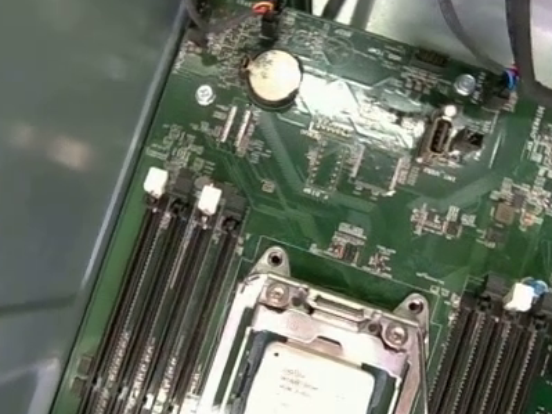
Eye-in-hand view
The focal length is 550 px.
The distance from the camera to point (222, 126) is 21.6 centimetres.
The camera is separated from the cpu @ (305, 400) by 19.5 centimetres.
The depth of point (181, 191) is 19.3 centimetres.
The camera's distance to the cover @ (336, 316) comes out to 20.1 centimetres.
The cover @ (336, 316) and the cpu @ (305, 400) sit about 3.3 centimetres from each other.
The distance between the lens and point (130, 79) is 18.6 centimetres.
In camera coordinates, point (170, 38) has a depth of 21.3 centimetres.
